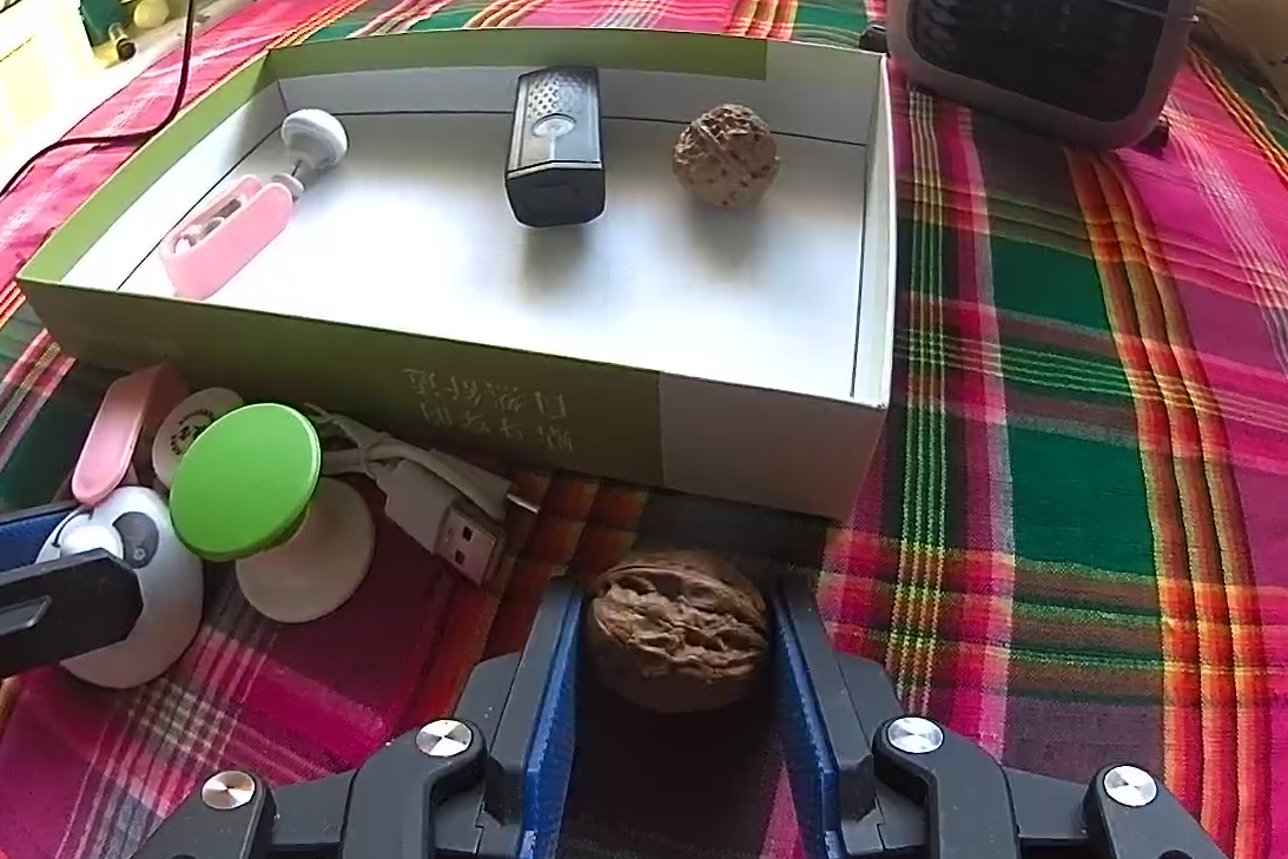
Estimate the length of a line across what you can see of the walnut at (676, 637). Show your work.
True span ≈ 2.6 cm
Endpoints: (676, 550), (676, 714)
Apparent span = 714 - 550 = 164 px
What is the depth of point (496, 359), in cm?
12.3
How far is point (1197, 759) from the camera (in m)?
0.102
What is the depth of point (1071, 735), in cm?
10.9
